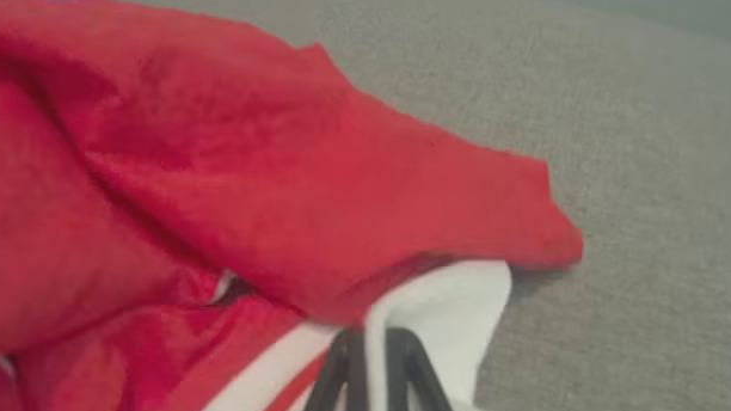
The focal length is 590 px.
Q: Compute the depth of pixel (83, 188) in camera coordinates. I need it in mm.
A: 107 millimetres
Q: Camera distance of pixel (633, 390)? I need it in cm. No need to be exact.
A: 14 centimetres
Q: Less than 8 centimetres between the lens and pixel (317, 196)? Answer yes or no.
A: no
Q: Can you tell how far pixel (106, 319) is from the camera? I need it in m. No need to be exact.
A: 0.10 metres
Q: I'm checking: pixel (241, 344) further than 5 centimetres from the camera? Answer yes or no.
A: yes
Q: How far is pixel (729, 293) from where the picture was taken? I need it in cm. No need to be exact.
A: 16 centimetres
